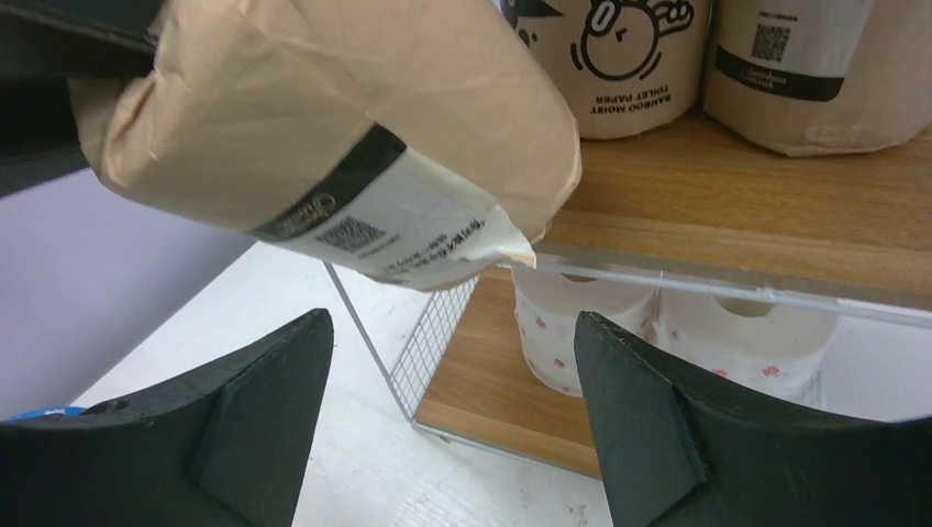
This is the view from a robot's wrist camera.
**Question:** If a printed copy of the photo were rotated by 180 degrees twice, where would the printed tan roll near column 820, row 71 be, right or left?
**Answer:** right

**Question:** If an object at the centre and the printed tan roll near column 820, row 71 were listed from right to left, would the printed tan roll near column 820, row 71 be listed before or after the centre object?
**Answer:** before

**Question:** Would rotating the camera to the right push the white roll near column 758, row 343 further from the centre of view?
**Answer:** no

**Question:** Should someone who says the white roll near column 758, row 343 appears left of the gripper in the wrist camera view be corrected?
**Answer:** yes

